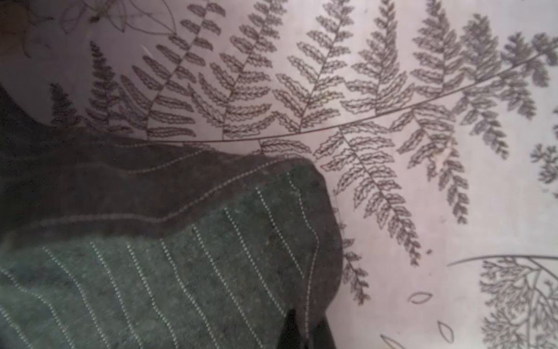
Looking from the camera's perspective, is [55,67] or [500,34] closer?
[500,34]

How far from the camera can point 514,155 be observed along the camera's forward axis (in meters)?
0.082

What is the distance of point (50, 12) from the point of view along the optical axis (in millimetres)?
106

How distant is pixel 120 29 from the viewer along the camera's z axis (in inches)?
4.00

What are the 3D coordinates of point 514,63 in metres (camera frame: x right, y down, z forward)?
(0.065, -0.029, 0.079)

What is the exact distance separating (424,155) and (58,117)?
0.119 metres

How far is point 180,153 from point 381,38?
0.070m

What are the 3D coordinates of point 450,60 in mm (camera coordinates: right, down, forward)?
(49, -30, 82)

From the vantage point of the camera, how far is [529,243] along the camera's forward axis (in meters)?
0.084

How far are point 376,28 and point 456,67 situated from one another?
25mm

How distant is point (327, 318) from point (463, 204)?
5.0 cm

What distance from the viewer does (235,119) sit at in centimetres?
9.8

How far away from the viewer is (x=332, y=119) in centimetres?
9.1

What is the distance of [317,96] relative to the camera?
0.091 meters

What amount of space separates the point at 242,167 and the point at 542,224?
8.9cm

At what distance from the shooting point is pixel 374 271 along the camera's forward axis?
9.5 centimetres

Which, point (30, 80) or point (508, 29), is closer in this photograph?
point (508, 29)

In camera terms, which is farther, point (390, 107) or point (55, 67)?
point (55, 67)

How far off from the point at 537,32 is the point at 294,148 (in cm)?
7.4

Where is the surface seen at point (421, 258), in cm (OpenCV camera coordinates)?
(4.3, 2.3, 9.1)

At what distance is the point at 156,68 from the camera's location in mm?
101
